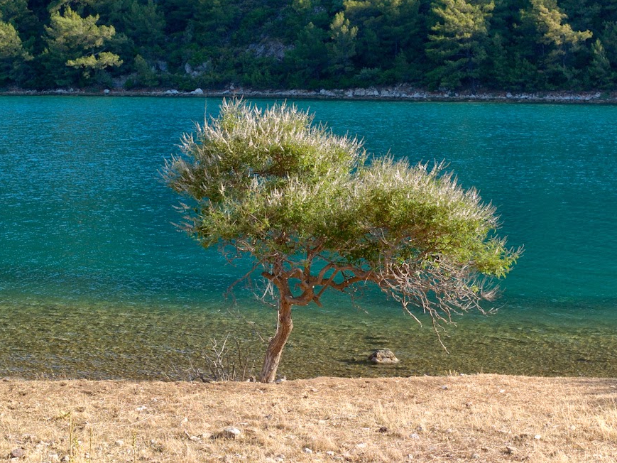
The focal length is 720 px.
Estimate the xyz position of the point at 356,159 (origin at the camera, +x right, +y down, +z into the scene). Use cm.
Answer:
(118, -176, 1772)

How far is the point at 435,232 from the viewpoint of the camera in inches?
588

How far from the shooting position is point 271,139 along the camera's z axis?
52.9ft

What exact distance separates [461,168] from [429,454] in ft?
155

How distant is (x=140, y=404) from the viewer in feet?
43.2

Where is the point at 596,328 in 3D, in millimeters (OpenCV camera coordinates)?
(9401, 3161, 23812)

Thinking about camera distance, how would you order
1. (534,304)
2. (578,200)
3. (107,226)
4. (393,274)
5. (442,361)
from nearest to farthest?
(393,274) < (442,361) < (534,304) < (107,226) < (578,200)

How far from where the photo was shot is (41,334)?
22414 mm

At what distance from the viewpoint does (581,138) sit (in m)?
73.1

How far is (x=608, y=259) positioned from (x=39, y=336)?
80.2ft

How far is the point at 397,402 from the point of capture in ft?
45.0

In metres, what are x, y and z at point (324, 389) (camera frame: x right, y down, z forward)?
(0.34, 3.35, 15.37)

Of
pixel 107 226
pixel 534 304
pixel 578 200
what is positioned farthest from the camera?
pixel 578 200

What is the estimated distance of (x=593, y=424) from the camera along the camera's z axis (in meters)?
11.4

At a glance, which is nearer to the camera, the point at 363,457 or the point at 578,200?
the point at 363,457

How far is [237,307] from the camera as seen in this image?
25.8 m

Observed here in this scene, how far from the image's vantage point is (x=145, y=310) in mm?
25192

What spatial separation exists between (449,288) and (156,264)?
18.6 metres

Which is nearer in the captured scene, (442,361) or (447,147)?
(442,361)

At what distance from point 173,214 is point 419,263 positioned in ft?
93.5

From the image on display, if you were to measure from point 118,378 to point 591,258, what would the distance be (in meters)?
23.1

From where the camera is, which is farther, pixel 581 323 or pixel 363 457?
pixel 581 323

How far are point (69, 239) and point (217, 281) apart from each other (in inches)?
422
